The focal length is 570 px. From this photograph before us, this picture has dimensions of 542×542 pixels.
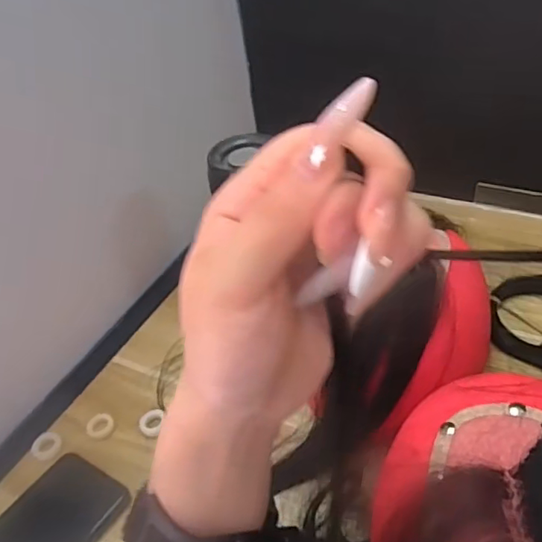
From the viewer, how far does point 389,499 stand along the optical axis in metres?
0.328

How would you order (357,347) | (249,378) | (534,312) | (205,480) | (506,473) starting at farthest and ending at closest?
(534,312), (357,347), (506,473), (205,480), (249,378)

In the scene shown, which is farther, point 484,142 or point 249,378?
point 484,142

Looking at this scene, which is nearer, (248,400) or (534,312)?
(248,400)

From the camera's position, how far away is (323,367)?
0.723ft

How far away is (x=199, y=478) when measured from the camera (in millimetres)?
223

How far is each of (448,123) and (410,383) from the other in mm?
372

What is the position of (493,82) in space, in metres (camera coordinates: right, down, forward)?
(0.249, -0.211, 0.626)

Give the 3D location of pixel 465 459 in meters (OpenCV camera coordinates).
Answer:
(0.107, 0.103, 0.299)

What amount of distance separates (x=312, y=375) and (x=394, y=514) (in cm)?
14.8

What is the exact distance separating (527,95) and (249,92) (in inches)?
12.57

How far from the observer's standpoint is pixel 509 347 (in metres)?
0.503

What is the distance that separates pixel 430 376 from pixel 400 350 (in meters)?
0.031

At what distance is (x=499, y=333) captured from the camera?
51.5 cm

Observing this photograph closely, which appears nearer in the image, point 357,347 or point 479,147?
point 357,347

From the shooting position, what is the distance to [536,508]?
271mm

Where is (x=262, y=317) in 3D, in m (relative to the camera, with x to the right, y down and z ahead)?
(-0.003, 0.015, 0.181)

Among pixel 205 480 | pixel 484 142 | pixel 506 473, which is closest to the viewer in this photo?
pixel 205 480

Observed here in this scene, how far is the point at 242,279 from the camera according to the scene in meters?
0.179

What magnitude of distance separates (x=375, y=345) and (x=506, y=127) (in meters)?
0.365

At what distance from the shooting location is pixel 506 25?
1.979ft

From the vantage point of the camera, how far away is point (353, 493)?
1.294ft

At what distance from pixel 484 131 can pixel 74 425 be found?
0.525 m
